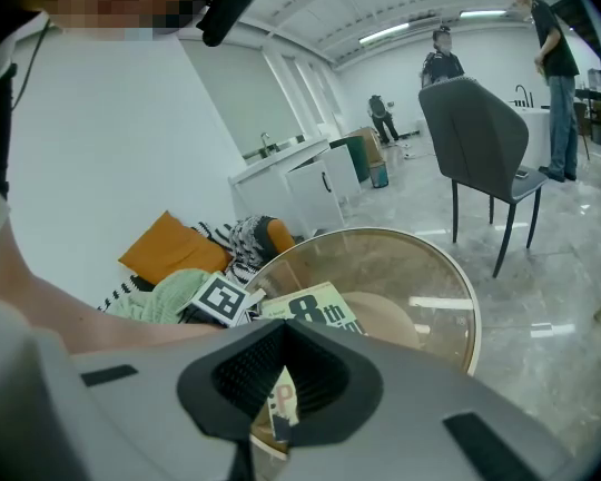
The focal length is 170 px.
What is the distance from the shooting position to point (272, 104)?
6.074 ft

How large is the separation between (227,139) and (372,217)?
1.39 meters

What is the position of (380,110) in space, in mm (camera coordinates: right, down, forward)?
(1762, -2799, 2970)

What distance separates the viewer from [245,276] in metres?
0.71

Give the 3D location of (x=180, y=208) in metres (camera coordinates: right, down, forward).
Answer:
(-0.774, -0.207, 0.941)

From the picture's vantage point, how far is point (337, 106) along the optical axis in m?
3.20

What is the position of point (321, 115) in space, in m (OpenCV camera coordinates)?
(0.427, -2.429, 2.841)

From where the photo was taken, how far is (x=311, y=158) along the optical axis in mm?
1403

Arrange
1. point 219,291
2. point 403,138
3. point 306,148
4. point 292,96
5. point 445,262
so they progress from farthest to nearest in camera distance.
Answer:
point 403,138
point 292,96
point 306,148
point 445,262
point 219,291

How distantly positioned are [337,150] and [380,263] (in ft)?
3.70

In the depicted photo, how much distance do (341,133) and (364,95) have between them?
70.78 inches

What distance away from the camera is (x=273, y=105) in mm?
1868

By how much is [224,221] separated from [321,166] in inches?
31.34

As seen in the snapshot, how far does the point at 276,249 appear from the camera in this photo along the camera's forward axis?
71.3 cm

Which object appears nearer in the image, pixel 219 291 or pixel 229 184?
pixel 219 291

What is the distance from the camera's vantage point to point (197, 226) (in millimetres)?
1010

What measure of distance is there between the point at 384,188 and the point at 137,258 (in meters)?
2.22

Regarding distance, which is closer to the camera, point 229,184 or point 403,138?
point 229,184

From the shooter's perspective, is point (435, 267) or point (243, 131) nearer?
point (435, 267)

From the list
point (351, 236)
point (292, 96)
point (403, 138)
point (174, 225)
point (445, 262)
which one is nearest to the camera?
point (445, 262)

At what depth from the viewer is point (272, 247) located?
709 mm

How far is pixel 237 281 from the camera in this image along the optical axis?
694mm

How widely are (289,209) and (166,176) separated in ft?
2.81
